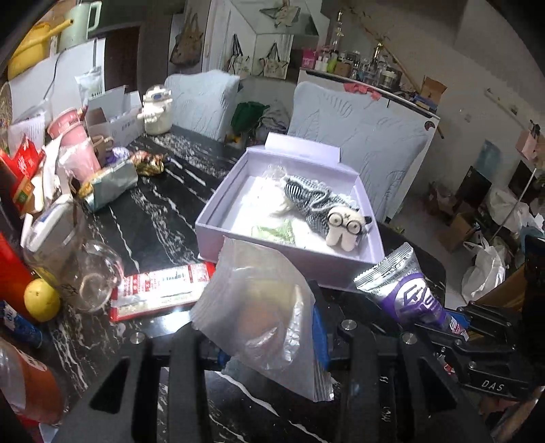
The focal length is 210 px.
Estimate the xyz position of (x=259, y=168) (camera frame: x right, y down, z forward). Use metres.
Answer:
(-0.024, -0.121, 0.394)

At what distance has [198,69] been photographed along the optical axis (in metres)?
1.52

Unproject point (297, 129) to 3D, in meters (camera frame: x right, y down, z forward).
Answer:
(0.084, -0.333, 0.629)

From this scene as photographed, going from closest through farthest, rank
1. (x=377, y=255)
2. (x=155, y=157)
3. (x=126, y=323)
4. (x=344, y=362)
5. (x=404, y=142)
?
1. (x=344, y=362)
2. (x=126, y=323)
3. (x=377, y=255)
4. (x=155, y=157)
5. (x=404, y=142)

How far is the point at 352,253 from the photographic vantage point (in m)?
0.29

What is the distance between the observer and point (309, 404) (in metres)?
0.15

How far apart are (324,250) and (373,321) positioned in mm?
121

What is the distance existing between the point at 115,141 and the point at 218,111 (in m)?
0.32

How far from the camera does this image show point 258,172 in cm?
40.1

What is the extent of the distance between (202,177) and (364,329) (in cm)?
39.6

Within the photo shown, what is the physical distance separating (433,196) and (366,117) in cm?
204.5

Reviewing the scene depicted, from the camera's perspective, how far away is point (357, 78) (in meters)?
1.23

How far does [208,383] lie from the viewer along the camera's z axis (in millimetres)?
152

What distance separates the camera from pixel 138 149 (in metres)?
0.47

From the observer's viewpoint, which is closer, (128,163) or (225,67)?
(128,163)

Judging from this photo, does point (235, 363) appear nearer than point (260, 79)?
Yes

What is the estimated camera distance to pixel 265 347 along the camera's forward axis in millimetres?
82

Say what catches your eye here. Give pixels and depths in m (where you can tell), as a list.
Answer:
- striped outfit (326, 208): 0.274 m
- clear zip bag (258, 306)
- packet (402, 286): 0.139 m
- lemon (41, 300)
- glass jar (85, 272)
- lilac box (218, 218): 0.285 m
